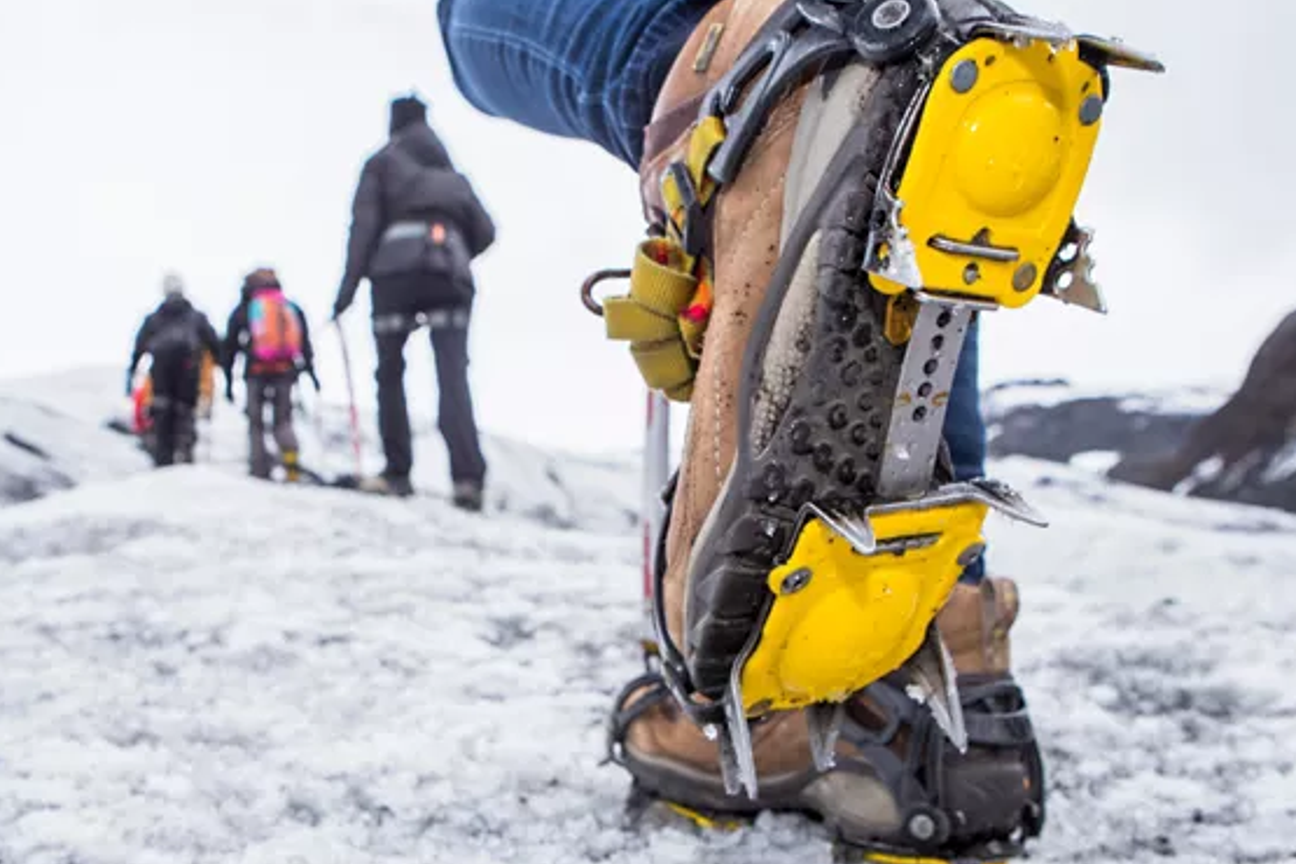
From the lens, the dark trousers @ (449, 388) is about 191.6 in away.
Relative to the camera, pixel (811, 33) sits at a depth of 45.9 in.
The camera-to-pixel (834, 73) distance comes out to 45.5 in.
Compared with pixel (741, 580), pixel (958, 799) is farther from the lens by 7.3 in.
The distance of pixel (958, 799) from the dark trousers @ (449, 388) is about 145.2 in.
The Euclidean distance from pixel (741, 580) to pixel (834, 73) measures 18.3 in.
